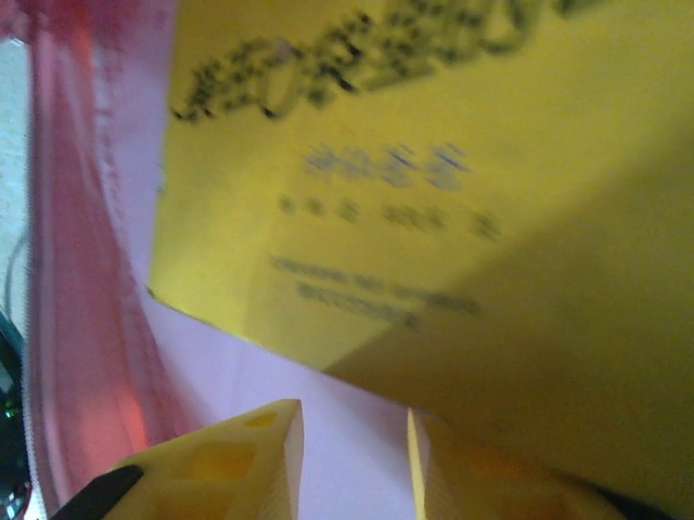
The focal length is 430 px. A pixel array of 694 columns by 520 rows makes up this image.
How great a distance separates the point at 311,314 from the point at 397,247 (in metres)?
0.024

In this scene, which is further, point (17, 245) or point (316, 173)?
point (17, 245)

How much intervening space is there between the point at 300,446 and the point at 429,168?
6.3 cm

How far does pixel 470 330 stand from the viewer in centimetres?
6.6

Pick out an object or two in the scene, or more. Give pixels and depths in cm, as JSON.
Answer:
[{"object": "yellow book", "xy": [434, 163], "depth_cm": 6.8}]

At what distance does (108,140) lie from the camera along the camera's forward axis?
0.183 metres

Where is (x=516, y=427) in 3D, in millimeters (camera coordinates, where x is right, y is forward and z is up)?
(25, 62, -24)

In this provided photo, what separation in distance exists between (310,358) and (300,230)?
0.026 meters

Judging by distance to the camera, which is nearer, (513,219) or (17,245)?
(513,219)

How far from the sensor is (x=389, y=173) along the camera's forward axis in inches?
2.88

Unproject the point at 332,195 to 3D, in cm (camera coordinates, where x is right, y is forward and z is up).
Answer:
(-0.3, 8.1, 1.3)

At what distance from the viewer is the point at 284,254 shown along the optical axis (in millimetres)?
89

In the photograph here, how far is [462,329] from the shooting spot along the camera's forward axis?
0.066m

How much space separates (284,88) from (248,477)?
7.3 cm

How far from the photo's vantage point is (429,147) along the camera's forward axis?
6.8cm

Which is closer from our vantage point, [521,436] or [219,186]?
[521,436]

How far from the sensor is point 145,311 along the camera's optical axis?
0.587ft

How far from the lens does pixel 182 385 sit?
0.166 m
